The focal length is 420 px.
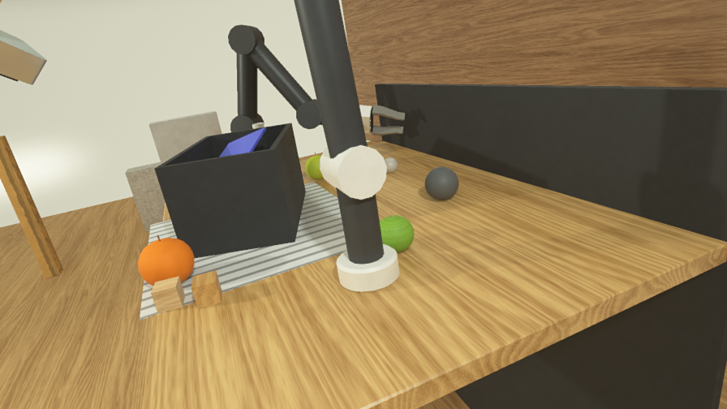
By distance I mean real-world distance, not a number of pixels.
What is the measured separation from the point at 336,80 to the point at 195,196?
36.8 cm

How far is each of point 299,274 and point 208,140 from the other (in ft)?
1.580

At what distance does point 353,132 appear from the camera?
1.667 feet

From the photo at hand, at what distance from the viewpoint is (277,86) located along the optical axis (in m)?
1.151

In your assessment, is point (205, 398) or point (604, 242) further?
point (604, 242)

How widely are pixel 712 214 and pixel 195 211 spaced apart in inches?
30.14

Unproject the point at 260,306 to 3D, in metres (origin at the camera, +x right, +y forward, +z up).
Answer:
(-0.139, 0.571, -0.137)

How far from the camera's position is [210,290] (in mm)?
585

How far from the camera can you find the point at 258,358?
0.469m

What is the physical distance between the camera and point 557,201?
2.477 feet

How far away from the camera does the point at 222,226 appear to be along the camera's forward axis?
0.739 meters

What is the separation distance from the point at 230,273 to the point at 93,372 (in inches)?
65.92

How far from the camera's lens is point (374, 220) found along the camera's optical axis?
21.82 inches

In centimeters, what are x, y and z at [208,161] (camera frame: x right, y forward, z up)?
(-25.7, 70.0, 7.0)

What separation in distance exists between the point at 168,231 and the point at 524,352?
757mm

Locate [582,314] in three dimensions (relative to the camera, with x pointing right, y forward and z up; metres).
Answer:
(0.243, 0.469, -0.122)

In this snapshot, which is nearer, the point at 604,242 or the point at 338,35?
the point at 338,35

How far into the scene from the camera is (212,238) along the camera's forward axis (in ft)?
2.444

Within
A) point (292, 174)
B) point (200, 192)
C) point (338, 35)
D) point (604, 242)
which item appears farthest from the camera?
point (292, 174)

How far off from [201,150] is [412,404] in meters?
0.706

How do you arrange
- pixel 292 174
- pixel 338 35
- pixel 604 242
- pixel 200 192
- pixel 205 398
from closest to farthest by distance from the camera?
1. pixel 205 398
2. pixel 338 35
3. pixel 604 242
4. pixel 200 192
5. pixel 292 174

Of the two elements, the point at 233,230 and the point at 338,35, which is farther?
the point at 233,230

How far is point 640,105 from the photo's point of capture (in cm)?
60.7
